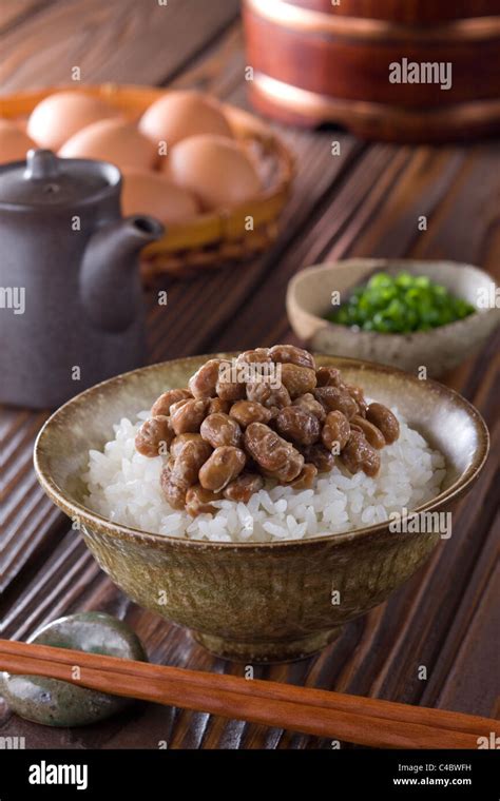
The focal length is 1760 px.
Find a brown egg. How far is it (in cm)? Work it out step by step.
Pixel: (213, 171)
Edge pixels: (170, 152), (258, 190)
Apparent size = √((258 − 170)² + (190 − 152)²) = 96 px
Actual size ≈ 4.6 cm
Distance = focal length × actual size / apparent size = 1760 × 4.6 / 96 = 84.3 cm
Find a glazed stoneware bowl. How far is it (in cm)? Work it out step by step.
Pixel: (253, 572)
Edge pixels: (44, 490), (446, 509)
Apparent size = √((446 − 44)² + (509 − 490)²) = 402 px
Actual size ≈ 12.6 cm
Distance = focal length × actual size / apparent size = 1760 × 12.6 / 402 = 55.2 cm
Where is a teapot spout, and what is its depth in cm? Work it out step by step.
Pixel: (116, 272)
Edge pixels: (100, 328), (132, 216)
Apparent size = √((132 − 100)² + (328 − 216)²) = 116 px
Actual size ≈ 4.7 cm
Distance = focal length × actual size / apparent size = 1760 × 4.7 / 116 = 71.3 cm
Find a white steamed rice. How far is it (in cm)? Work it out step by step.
Pixel: (271, 504)
Edge pixels: (88, 497), (439, 488)
Apparent size = √((439 − 88)² + (497 − 488)²) = 351 px
Actual size ≈ 11.3 cm
Distance = focal length × actual size / apparent size = 1760 × 11.3 / 351 = 56.7 cm
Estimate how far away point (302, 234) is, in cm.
89.1
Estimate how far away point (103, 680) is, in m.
0.540
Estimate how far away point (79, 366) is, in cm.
72.3
